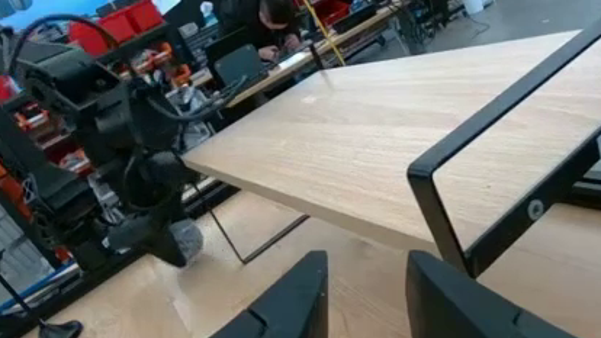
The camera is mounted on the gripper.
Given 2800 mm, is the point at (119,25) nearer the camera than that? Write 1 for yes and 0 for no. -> 1
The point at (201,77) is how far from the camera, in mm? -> 2392 mm
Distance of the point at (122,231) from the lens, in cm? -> 52.0 cm
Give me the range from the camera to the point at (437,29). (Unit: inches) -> 144.2 in
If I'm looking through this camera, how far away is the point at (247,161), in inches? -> 14.1 in
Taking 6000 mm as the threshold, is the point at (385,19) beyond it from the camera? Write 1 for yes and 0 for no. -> 0
